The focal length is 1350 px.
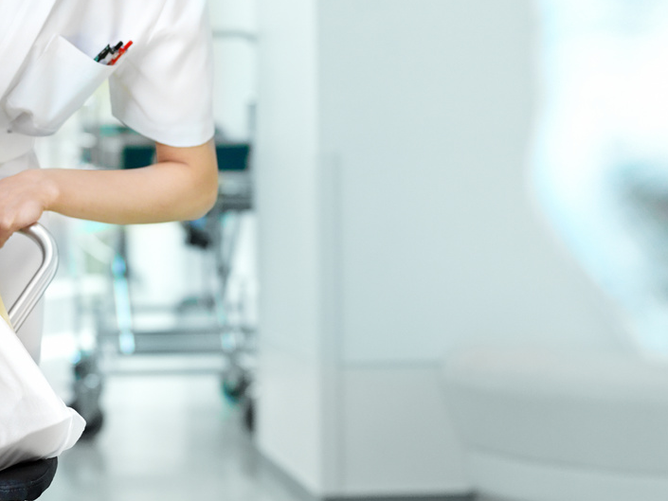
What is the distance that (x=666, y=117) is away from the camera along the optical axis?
451 mm

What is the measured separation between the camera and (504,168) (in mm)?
3750

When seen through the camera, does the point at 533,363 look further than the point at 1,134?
Yes

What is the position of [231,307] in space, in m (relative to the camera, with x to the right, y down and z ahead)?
(-0.41, 0.23, 5.44)

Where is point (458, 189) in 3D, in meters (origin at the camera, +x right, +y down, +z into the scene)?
(0.33, -0.17, 3.74)

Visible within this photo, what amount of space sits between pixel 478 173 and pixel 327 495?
976mm

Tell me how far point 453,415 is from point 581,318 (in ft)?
1.45

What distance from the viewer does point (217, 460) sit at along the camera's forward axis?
4455mm

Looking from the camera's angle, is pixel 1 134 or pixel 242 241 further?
pixel 242 241

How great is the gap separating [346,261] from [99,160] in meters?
1.44

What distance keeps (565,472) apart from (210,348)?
178 cm

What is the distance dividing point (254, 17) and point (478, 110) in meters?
1.05

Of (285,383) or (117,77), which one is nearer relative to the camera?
(117,77)

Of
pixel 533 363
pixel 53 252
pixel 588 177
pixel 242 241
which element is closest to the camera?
pixel 588 177

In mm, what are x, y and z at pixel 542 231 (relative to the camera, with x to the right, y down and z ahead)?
(558, -54, 3741)

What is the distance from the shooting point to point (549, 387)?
3.49 m

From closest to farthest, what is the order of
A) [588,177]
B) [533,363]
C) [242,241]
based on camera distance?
[588,177]
[533,363]
[242,241]

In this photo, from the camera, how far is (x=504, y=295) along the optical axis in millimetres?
3791

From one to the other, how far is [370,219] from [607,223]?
326 cm

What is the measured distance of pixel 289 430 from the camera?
4073mm

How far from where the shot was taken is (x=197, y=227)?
16.7 ft

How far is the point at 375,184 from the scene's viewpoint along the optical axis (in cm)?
372

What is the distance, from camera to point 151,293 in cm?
765
